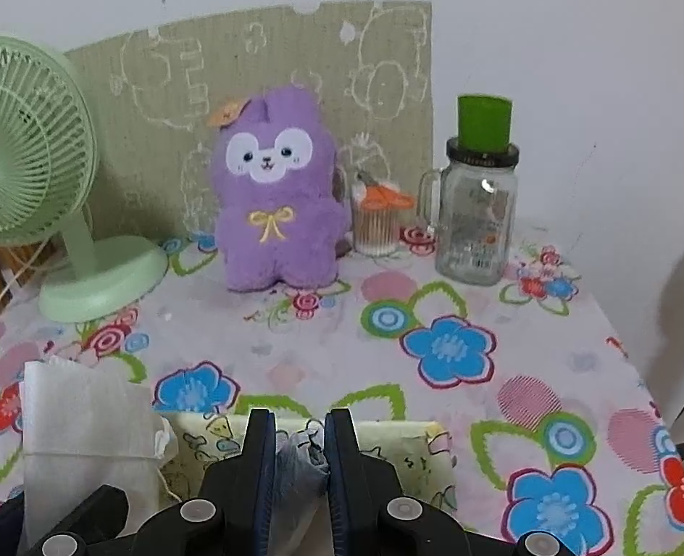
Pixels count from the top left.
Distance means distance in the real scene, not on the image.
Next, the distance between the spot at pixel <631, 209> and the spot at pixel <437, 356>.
434 mm
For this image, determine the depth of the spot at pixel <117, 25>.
433 mm
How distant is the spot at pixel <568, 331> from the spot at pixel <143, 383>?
397 mm
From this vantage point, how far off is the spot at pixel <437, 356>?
373 mm
